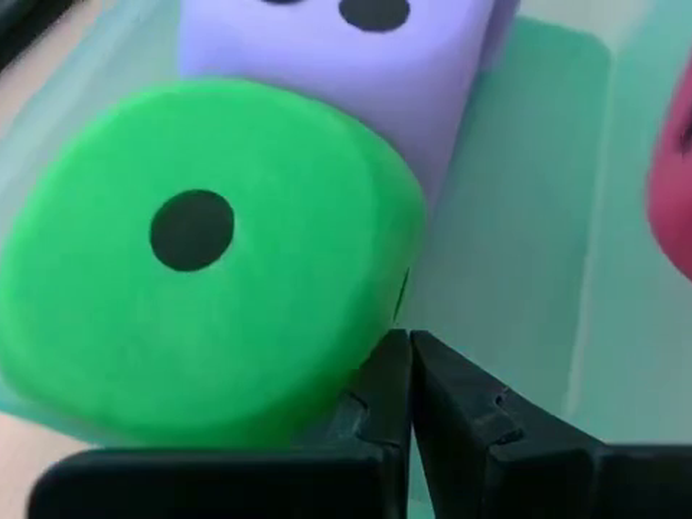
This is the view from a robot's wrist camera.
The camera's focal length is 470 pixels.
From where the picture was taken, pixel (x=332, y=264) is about 9.1 centimeters away.
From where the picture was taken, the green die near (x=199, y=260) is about 9.2 centimeters away.
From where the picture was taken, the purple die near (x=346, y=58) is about 11.6 centimeters away.
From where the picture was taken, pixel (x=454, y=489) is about 6.9 centimeters away.
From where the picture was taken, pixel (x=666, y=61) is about 21.7 centimeters away.
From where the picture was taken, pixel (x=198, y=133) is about 10.4 centimeters away.
